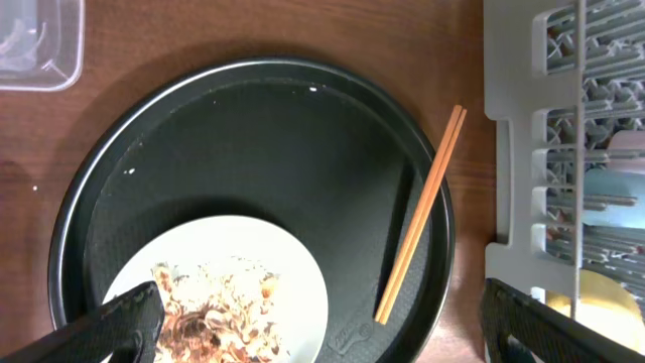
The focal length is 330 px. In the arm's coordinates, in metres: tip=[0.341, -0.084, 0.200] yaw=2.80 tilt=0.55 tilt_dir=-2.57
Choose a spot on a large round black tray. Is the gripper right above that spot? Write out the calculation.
Large round black tray: pixel (272, 139)
Going straight down, the gripper lands at: (241, 215)
Error right in the image ≈ 0.030 m
Error up in the image ≈ 0.066 m
Image right, in the arm's axes = (cos(yaw), sin(yaw)) = (cos(2.80), sin(2.80)) = (-0.942, 0.335)
Image up, in the arm's axes = (-sin(yaw), cos(yaw)) = (-0.335, -0.942)
Move = error right · image right + error up · image up = 0.030 · (-0.942, 0.335) + 0.066 · (-0.335, -0.942) = (-0.050, -0.052) m
Target = tip + move = (0.341, -0.084) + (-0.050, -0.052) = (0.291, -0.136) m
Distance to move = √((-0.050)² + (-0.052)²) = 0.072 m
Lined up (within 0.02 m)? 0.072 ≥ 0.02, so no
